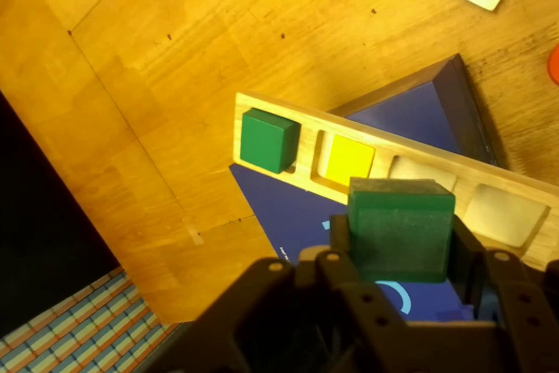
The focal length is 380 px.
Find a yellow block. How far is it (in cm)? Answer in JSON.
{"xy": [351, 154], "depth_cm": 23.9}
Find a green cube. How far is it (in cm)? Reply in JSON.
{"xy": [270, 132], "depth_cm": 24.0}
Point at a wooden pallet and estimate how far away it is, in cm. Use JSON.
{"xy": [519, 211], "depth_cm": 21.8}
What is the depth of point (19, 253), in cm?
61.8
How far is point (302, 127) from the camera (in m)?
0.244
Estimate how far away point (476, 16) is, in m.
0.296
